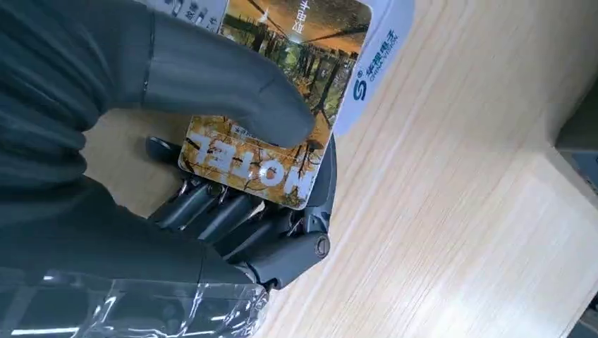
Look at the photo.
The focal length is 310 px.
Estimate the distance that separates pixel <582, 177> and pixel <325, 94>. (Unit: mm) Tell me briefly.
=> The estimated distance from pixel <325, 94> to pixel <582, 177> is 267 mm.
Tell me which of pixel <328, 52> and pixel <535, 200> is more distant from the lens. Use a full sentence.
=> Measured from the camera, the farther of pixel <328, 52> and pixel <535, 200> is pixel <535, 200>.
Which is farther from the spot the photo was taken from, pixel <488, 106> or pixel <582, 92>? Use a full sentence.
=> Of pixel <488, 106> and pixel <582, 92>, the more distant from the viewpoint is pixel <582, 92>.
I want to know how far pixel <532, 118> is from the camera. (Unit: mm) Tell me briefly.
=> Judging by eye, pixel <532, 118> is 212 mm from the camera.
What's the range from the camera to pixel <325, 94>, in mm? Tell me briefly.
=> The camera's distance to pixel <325, 94> comes out to 117 mm.
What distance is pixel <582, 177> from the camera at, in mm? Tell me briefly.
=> From the lens, pixel <582, 177> is about 253 mm away.
